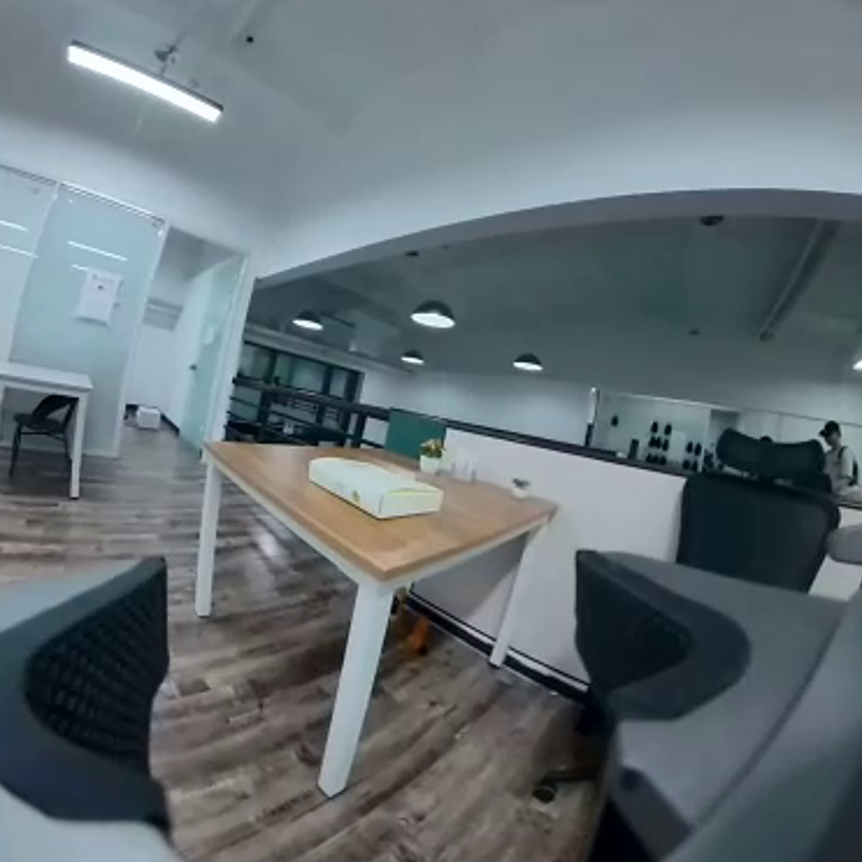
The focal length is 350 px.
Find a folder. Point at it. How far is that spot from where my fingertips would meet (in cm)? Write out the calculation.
Where the fingertips would meet: pixel (405, 551), depth ≈ 11.0 cm
Folder: pixel (377, 489), depth ≈ 82.7 cm
Ahead = object depth - fingertip depth = 82.7 - 11.0 = 71.7 cm
Right of the fingertips ≈ -1.7 cm
Down from the fingertips ≈ 18.6 cm
Straight-line distance = √(ahead² + right² + down²) = √(71.7² + (-1.7)² + 18.6²) = 74.1 cm
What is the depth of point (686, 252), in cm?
301.4
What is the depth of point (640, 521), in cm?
105.4
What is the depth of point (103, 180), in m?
2.454
